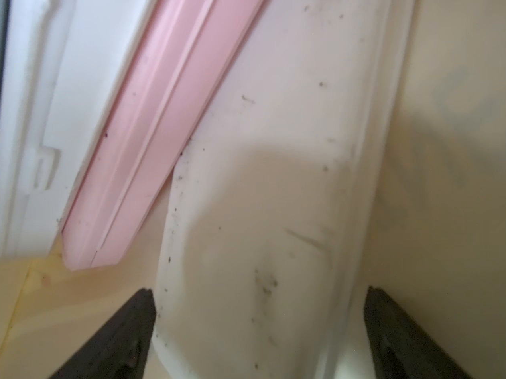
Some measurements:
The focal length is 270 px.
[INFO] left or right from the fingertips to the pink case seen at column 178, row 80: left
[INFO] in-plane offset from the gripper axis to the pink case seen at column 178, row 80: 3.0 cm to the left; 6.6 cm up
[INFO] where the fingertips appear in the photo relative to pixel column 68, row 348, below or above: above
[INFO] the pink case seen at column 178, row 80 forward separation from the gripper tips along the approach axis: 3.3 cm
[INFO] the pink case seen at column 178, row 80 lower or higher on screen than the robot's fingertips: higher
